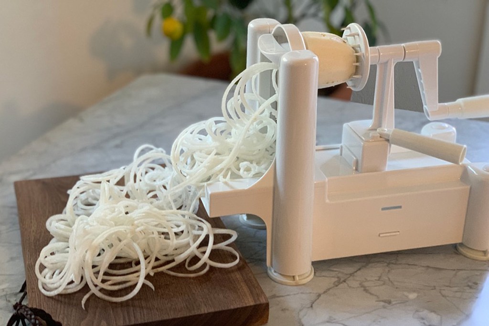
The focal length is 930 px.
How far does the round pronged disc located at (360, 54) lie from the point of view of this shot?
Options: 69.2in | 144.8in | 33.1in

33.1in

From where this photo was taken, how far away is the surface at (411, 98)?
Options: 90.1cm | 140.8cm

90.1cm

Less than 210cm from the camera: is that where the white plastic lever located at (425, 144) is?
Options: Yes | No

Yes

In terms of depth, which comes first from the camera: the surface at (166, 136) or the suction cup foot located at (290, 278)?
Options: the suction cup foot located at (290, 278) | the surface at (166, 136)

the suction cup foot located at (290, 278)

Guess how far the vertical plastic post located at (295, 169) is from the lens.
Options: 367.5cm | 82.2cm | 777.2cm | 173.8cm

82.2cm

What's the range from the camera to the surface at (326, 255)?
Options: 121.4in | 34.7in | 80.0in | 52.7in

34.7in

